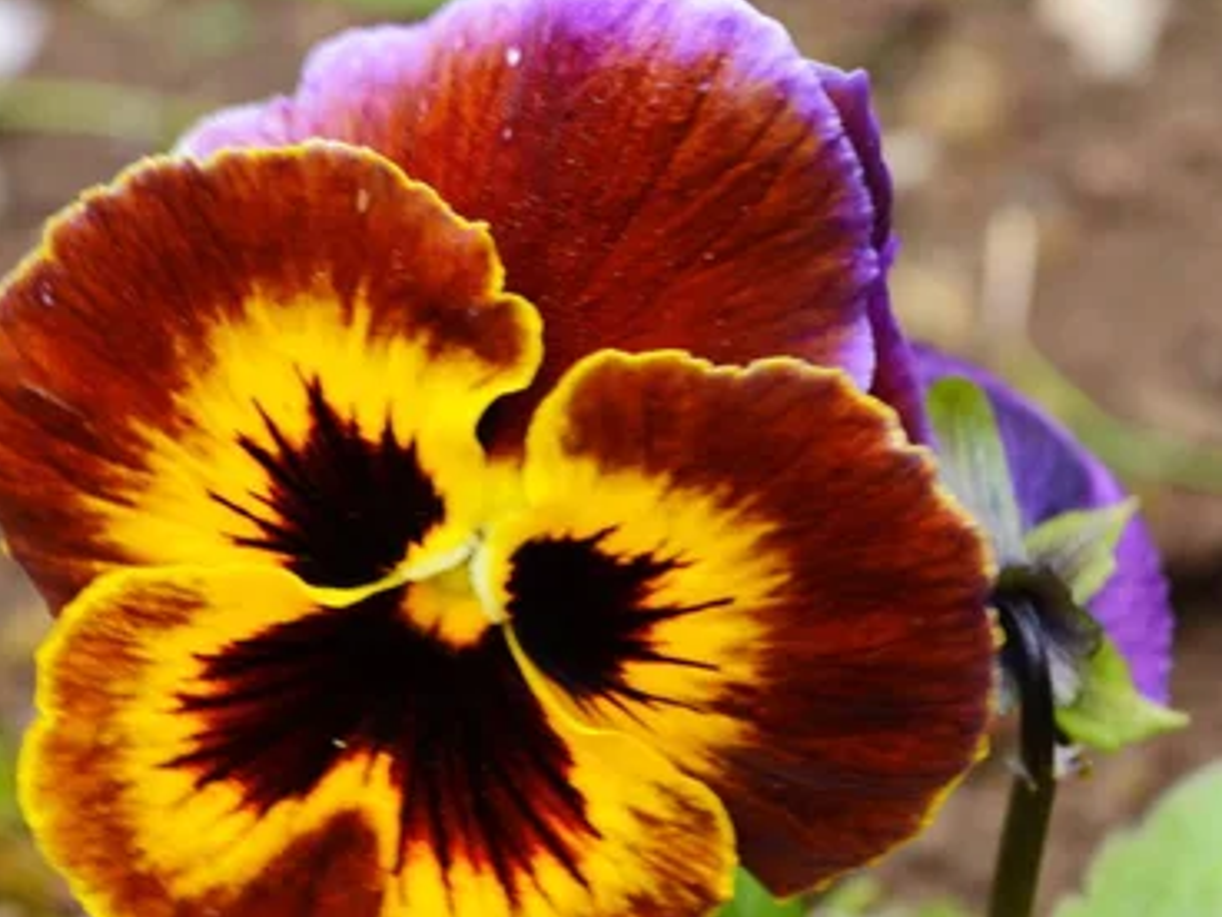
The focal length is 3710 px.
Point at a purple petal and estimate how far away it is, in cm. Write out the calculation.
Location: (619, 164)
Edge pixels: (313, 58), (878, 257)
Size in the image = sqrt((878 - 313)^2 + (257 - 58)^2) = 599 px
Physical size ≈ 3.3 cm
Depth = focal length * physical size / size in the image = 3710 * 3.3 / 599 = 20.4 cm
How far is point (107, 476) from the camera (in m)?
0.202
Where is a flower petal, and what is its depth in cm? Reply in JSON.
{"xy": [353, 822], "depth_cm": 20.5}
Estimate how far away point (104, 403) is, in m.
0.200
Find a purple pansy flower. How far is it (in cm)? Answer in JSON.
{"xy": [483, 523], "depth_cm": 20.6}
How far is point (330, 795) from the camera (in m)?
0.205
